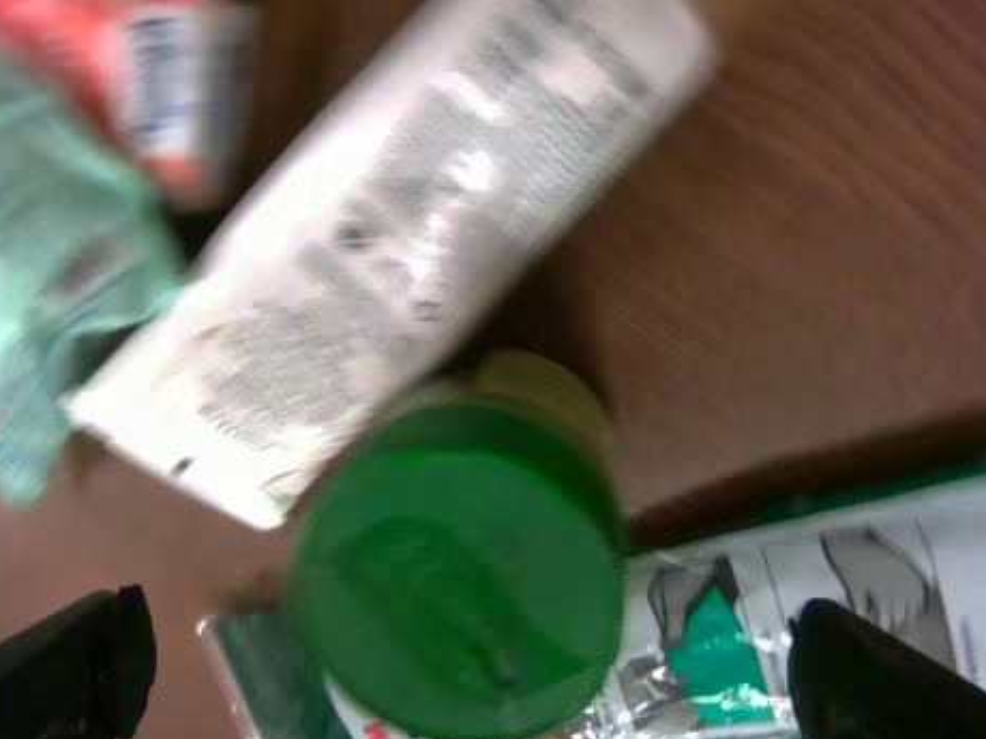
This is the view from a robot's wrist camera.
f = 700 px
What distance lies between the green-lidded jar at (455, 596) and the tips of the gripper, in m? roughly 0.036 metres
